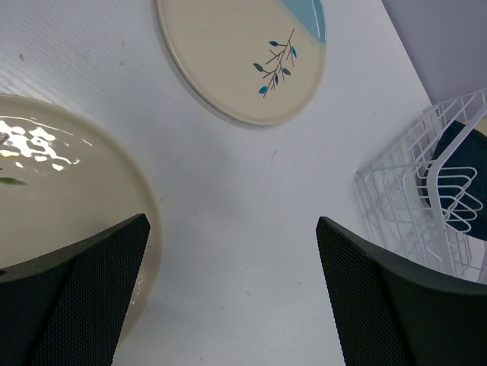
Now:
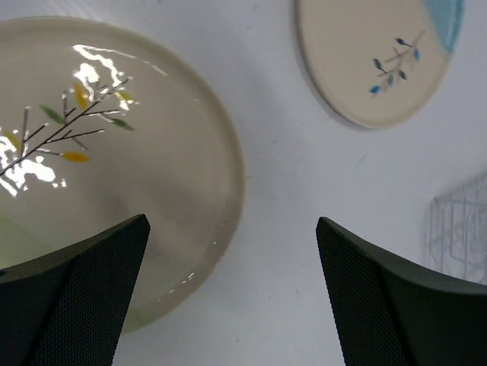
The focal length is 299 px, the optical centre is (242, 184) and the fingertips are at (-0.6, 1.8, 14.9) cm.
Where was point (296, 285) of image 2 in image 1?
[246, 288]
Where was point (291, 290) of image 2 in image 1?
[242, 294]
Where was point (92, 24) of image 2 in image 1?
out of view
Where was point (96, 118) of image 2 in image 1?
out of view
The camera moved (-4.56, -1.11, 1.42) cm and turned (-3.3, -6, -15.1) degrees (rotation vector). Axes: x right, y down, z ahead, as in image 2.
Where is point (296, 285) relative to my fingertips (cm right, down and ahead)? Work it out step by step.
In image 1: (246, 288)
Lens distortion: small
Without the rotation = (246, 288) rotated by (3.3, 6, 15.1) degrees = (252, 271)
Disparity in x = 252 - 296 = -44 px
Pixels from centre = 252 - 242 = 10 px
Depth = (focal length × move right - pixels from centre × move ahead) / disparity = (299 × (-4.56) - 10 × 1.42) / (-44) = (-1363.44 - 14.2) / (-44) = -1377.64 / (-44) = 31.3 cm
Right of the camera = (x - centre x) × depth / focal length = (296 - 242) × 31.3 / 299 = 5.7 cm
Down from the camera = (y - centre y) × depth / focal length = (285 - 184) × 31.3 / 299 = 10.6 cm
From the fingertips = (right, down, depth) - fingertips = (5.7, 10.6, 31.3) - (-0.6, 1.8, 14.9) = (6.3, 8.8, 16.4) cm
Between the fingers? no
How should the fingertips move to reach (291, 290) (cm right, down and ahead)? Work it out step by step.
In image 1: (242, 294)
Lens distortion: small
Without the rotation = (242, 294) rotated by (3.3, 6, 15.1) degrees = (247, 275)
Disparity in x = 247 - 291 = -44 px
Pixels from centre = 247 - 242 = 5 px
Depth = (focal length × move right - pixels from centre × move ahead) / disparity = (299 × (-4.56) - 5 × 1.42) / (-44) = (-1363.44 - 7.1) / (-44) = -1370.54 / (-44) = 31.1 cm
Right of the camera = (x - centre x) × depth / focal length = (291 - 242) × 31.1 / 299 = 5.1 cm
Down from the camera = (y - centre y) × depth / focal length = (290 - 184) × 31.1 / 299 = 11.0 cm
From the fingertips = (right, down, depth) - fingertips = (5.1, 11.0, 31.1) - (-0.6, 1.8, 14.9) = (5.7, 9.2, 16.2) cm
Between the fingers? no
